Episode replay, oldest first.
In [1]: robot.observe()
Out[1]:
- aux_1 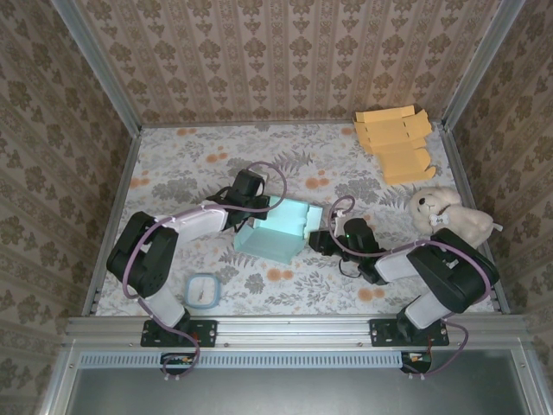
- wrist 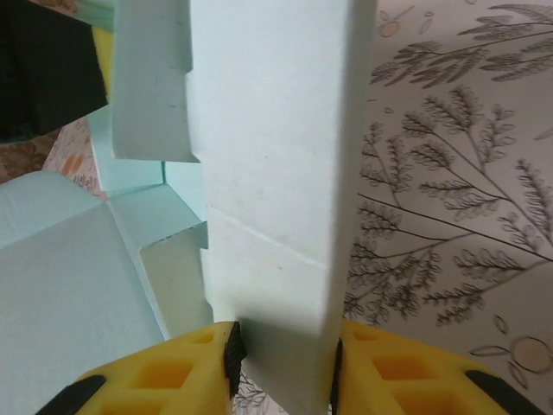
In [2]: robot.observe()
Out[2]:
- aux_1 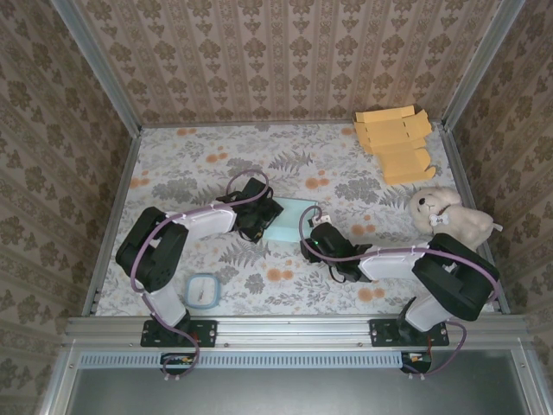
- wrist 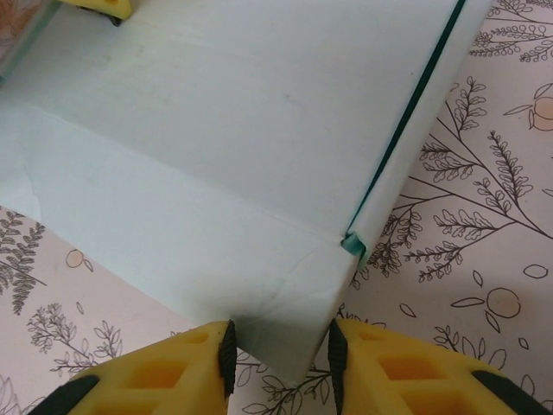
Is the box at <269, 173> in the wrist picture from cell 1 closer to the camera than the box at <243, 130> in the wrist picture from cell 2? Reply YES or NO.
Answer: YES
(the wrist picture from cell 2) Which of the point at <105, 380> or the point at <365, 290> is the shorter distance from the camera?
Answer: The point at <105, 380>
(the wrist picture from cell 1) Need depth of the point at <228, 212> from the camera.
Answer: 82mm
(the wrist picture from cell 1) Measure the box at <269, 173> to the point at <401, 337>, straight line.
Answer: 48mm
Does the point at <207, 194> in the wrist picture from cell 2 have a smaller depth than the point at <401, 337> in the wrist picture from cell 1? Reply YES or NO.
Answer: NO
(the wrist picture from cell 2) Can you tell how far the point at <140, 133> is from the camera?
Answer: 117mm
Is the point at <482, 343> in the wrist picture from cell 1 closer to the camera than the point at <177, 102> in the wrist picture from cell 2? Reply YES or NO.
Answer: YES
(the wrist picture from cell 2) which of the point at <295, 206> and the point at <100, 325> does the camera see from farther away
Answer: The point at <100, 325>
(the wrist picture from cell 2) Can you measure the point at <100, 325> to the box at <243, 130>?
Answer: 93mm
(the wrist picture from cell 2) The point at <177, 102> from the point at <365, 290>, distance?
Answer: 91mm
